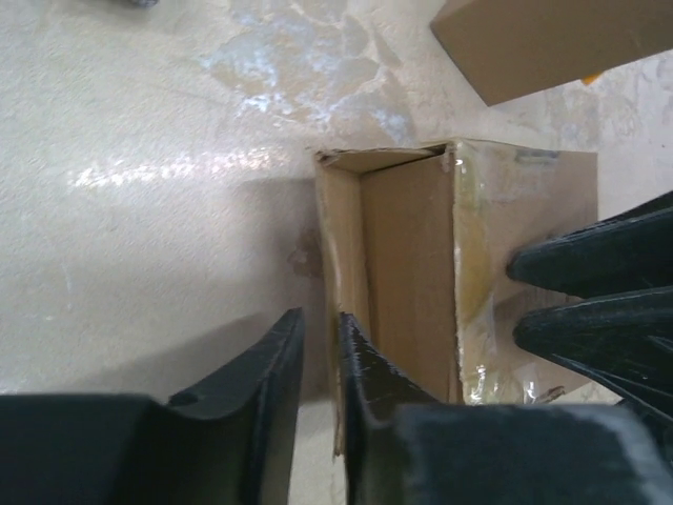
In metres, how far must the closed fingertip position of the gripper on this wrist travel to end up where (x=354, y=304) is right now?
0.02

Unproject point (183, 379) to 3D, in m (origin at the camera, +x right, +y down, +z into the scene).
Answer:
(-0.060, 0.046, 0.153)

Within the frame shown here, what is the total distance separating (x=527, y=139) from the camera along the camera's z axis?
0.27 m

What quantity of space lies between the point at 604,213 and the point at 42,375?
0.36 meters

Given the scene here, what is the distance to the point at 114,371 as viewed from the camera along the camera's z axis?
14.1 centimetres

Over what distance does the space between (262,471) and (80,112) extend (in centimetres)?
13.0

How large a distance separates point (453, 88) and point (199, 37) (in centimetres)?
13.8

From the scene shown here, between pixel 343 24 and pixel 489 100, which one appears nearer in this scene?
pixel 343 24

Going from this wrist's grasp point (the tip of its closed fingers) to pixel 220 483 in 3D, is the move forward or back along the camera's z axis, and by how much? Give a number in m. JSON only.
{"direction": "back", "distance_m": 0.095}

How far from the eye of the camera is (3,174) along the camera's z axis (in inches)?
4.87

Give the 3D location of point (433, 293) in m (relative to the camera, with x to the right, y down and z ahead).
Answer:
(0.033, 0.013, 0.149)

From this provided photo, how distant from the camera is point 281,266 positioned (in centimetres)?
17.4

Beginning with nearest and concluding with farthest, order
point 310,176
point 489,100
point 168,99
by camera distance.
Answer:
point 168,99 < point 310,176 < point 489,100

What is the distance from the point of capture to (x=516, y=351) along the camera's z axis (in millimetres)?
164

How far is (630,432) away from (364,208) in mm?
136

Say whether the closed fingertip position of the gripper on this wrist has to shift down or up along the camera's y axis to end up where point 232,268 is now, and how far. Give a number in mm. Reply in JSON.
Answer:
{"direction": "up", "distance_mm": 19}

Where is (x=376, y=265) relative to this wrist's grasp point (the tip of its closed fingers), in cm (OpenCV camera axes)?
(2.2, -2.0, 1.6)

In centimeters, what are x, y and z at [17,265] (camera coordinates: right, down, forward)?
(-10.1, 0.3, 12.6)

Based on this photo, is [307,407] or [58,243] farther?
[307,407]

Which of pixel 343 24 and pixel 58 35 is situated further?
pixel 343 24

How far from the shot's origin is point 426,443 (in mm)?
32

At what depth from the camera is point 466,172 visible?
0.14 m

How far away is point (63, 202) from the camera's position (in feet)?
0.43

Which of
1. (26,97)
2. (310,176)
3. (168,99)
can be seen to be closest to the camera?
(26,97)

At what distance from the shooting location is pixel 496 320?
157 millimetres

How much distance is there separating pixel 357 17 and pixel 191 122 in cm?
9.7

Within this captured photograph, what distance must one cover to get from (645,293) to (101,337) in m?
0.17
